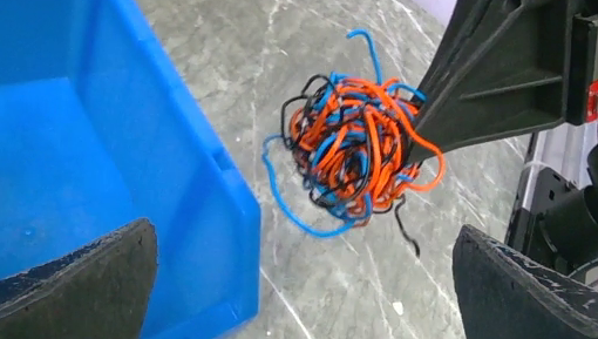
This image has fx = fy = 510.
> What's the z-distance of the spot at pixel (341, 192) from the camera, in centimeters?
Depth: 20.5 cm.
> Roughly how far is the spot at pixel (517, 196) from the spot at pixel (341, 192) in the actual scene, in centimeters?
I get 39.0 cm.
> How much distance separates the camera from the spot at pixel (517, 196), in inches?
The depth is 20.8 in.
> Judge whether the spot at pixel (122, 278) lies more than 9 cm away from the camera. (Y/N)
Y
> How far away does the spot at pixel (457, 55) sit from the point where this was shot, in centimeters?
22.4 cm from the camera.
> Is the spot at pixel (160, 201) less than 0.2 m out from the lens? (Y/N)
N
